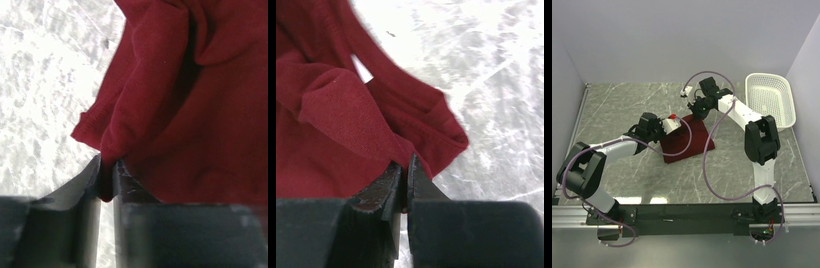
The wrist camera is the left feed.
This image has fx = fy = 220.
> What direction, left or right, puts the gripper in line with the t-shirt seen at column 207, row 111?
Right
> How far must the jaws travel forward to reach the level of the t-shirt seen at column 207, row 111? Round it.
About 4 cm
